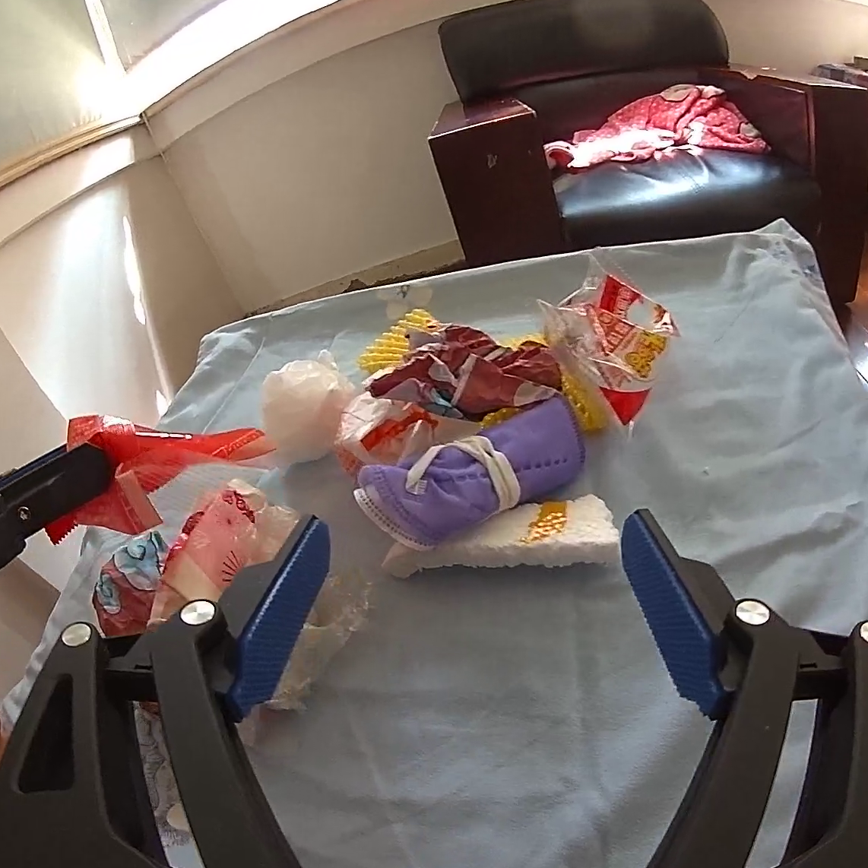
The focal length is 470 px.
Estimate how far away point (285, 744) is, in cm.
14.0
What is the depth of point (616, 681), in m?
0.136
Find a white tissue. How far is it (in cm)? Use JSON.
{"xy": [549, 543], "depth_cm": 16.8}
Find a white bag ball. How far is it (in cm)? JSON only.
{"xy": [302, 410], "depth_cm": 24.0}
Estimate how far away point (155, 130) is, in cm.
112.1
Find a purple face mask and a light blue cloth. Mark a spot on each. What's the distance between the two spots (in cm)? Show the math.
Purple face mask: pixel (473, 477), depth ~ 18.1 cm
Light blue cloth: pixel (739, 425), depth ~ 20.1 cm
Offset across the image ~ 12.9 cm
Depth offset = 20.1 - 18.1 = 2.0 cm
Total distance = sqrt(offset across the image**2 + depth offset**2) = sqrt(12.9**2 + 2.0**2) = 13.1 cm
